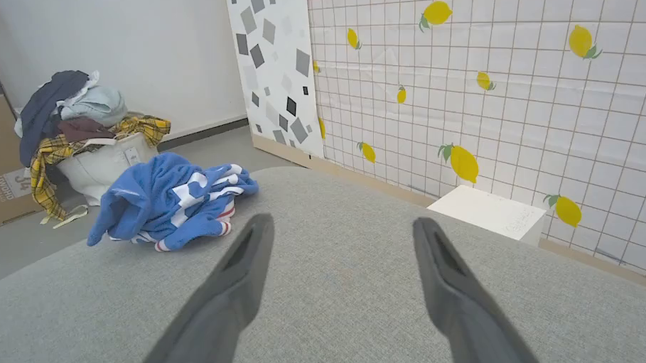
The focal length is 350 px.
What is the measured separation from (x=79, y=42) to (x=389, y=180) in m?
1.456

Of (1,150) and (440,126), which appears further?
(1,150)

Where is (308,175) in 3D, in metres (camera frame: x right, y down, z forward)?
(-0.023, -0.009, 0.571)

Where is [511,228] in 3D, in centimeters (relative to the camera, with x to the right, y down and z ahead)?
(40.6, 10.1, 73.8)

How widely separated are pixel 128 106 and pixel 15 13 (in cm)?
53.9

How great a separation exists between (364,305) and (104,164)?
1343 millimetres

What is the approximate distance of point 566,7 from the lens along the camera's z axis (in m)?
0.635

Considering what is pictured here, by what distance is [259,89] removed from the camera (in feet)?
5.008

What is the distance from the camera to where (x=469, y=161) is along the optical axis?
896 millimetres

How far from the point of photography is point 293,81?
1.333m

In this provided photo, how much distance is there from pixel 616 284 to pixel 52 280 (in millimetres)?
564

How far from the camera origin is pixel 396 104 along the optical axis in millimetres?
1011

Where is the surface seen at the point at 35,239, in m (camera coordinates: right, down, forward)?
(-1.010, 0.202, 1.221)

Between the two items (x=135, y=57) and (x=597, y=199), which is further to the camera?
(x=135, y=57)

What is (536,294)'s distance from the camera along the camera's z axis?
11.26 inches

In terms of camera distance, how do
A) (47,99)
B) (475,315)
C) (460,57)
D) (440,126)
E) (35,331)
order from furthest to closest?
(47,99) > (440,126) > (460,57) > (35,331) > (475,315)

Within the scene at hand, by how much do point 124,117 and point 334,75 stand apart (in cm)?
88.3

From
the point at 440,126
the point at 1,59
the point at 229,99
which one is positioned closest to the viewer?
the point at 440,126

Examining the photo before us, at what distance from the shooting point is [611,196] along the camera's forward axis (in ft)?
2.235

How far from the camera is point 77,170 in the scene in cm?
131.3

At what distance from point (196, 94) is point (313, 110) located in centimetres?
91.6

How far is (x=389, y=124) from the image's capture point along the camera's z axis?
105.4 centimetres

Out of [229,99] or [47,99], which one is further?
[229,99]
